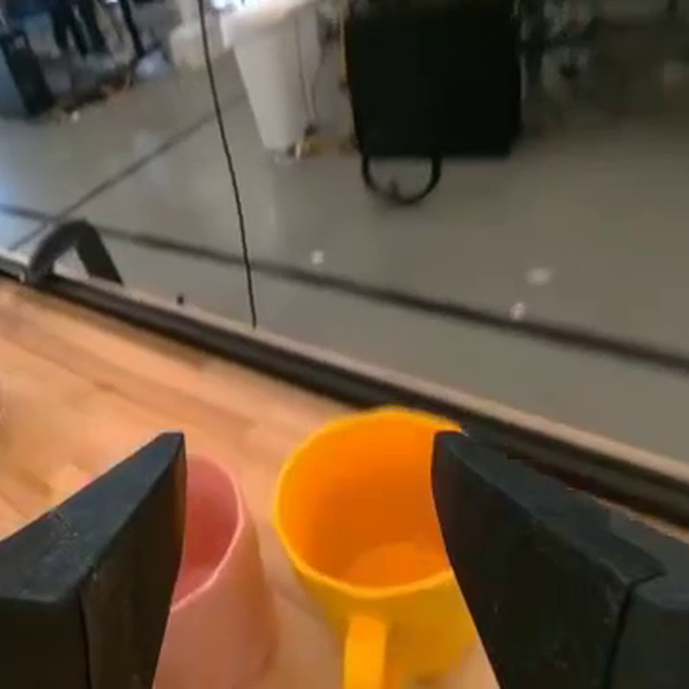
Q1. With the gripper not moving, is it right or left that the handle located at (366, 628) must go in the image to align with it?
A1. left

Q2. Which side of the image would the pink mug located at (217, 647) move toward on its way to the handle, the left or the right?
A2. right

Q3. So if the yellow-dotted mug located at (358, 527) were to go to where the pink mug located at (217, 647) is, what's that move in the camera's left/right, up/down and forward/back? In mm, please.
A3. left by 70 millimeters, then down by 38 millimeters, then back by 52 millimeters

